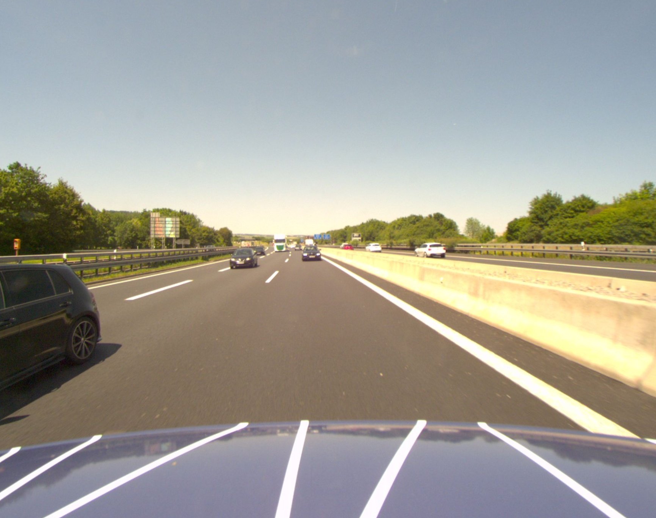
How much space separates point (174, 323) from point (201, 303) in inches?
112

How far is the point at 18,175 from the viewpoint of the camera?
40424 mm

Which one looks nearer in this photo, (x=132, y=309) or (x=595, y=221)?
(x=132, y=309)

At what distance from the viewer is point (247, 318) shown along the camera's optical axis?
800 centimetres

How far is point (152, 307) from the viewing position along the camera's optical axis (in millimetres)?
9540

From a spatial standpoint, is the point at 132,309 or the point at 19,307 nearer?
the point at 19,307

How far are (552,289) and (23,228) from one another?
55.0 m

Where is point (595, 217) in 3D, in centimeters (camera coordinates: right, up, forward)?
(4040, 636, 5566)

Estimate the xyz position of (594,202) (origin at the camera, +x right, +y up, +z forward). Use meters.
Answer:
(43.03, 9.21, 59.32)

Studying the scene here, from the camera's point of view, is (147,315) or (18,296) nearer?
(18,296)

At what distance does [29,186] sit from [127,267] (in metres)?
32.4

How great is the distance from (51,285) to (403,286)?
9637mm

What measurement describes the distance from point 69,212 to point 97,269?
41.7 metres

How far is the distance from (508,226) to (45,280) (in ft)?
266

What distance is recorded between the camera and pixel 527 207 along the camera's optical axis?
2716 inches

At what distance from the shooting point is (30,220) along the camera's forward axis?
40.1 meters

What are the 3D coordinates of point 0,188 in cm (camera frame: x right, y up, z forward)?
(-3929, 833, 3835)

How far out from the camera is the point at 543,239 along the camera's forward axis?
6521 cm

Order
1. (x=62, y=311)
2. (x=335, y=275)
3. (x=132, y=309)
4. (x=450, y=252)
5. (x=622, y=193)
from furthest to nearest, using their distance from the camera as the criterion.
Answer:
1. (x=622, y=193)
2. (x=450, y=252)
3. (x=335, y=275)
4. (x=132, y=309)
5. (x=62, y=311)

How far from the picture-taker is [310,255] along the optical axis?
114ft

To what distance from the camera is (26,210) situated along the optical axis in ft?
145

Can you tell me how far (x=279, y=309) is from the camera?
28.9ft

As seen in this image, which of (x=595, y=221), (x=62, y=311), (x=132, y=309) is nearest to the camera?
(x=62, y=311)
